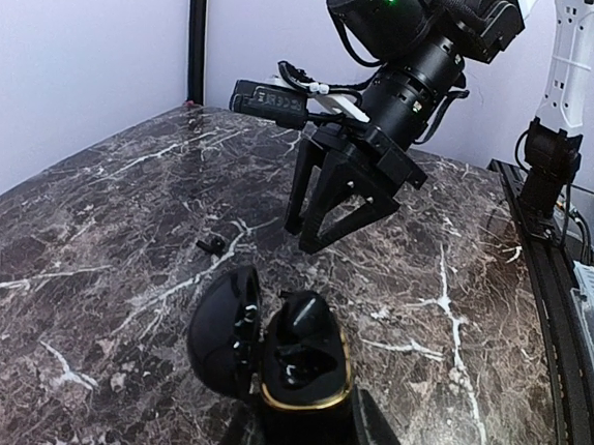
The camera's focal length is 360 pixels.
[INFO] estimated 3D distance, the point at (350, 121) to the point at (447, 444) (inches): 9.4
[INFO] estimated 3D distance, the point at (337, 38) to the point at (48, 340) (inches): 28.1
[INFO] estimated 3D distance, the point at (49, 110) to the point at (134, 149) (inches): 6.7
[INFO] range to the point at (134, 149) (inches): 21.4
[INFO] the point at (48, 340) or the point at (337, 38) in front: point at (48, 340)
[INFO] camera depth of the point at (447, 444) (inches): 7.7
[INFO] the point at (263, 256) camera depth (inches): 14.0
